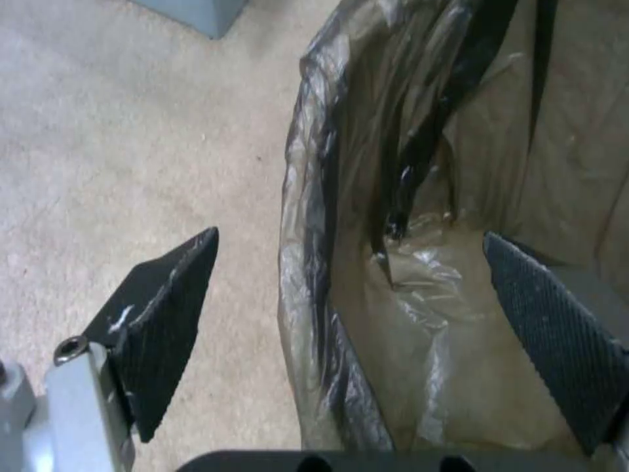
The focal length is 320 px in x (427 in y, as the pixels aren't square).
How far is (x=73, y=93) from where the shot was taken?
41.3cm

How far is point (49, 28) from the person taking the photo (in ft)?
1.458

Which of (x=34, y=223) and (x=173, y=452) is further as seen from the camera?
(x=34, y=223)

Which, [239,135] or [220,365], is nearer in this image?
[220,365]

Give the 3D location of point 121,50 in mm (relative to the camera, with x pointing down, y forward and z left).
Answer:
(-198, 440, 267)

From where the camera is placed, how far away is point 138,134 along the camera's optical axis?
0.399 metres

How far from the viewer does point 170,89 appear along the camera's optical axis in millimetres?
423

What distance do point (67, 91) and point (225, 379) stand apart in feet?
1.161

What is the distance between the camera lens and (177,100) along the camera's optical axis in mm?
418

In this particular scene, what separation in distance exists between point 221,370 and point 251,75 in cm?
29.1

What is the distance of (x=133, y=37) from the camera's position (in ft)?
1.471

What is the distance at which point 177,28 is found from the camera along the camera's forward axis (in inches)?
18.02

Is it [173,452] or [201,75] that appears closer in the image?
[173,452]

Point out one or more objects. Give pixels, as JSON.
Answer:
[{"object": "brown bag", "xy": [393, 197]}]

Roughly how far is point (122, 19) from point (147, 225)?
260 mm

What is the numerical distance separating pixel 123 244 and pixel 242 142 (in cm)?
16.2

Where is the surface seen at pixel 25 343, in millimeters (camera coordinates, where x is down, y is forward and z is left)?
(75, 316, 286)

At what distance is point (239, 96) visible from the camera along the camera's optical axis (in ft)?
1.399
